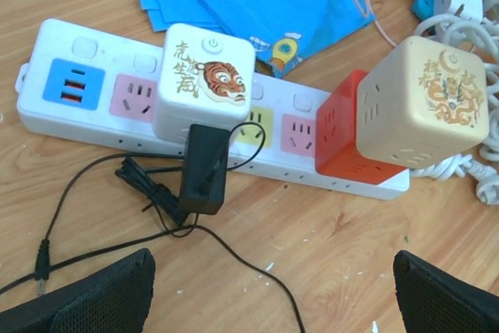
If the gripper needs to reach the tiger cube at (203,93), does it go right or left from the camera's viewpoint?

left

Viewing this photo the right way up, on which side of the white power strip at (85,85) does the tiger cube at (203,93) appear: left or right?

right

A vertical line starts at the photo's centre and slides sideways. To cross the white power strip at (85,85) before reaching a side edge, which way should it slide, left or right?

left

